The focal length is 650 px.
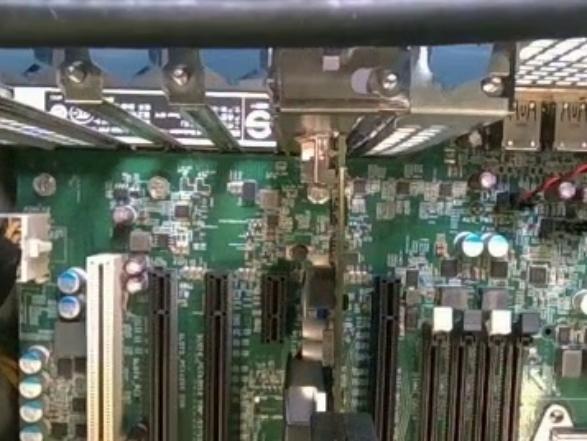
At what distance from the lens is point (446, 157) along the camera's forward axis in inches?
9.42

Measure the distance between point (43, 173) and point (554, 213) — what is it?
188 mm

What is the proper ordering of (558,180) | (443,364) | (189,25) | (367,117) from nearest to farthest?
(189,25), (367,117), (558,180), (443,364)

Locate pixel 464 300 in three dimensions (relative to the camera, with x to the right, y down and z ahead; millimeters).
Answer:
(63, 29, 236)

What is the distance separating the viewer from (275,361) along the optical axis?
239 mm

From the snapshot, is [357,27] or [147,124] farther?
[147,124]

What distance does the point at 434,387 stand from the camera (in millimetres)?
237

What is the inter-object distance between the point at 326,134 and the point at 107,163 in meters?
0.104

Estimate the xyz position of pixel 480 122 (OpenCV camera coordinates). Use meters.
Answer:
(0.041, -0.021, 0.142)

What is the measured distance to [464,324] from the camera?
221mm

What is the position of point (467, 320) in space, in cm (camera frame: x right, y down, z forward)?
(6.0, 3.4, 22.1)

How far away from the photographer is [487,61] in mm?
118

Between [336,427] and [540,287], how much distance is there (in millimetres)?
130

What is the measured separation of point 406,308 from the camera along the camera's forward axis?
9.42 inches

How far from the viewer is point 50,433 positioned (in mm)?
237

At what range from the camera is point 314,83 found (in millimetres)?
126

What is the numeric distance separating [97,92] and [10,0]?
0.046m

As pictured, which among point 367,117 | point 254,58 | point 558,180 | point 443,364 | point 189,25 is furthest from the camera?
point 443,364

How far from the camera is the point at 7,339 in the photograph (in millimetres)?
232

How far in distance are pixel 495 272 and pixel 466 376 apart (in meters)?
0.040

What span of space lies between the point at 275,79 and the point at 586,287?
16.8cm

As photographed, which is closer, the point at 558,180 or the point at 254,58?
the point at 254,58

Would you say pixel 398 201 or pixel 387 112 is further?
pixel 398 201
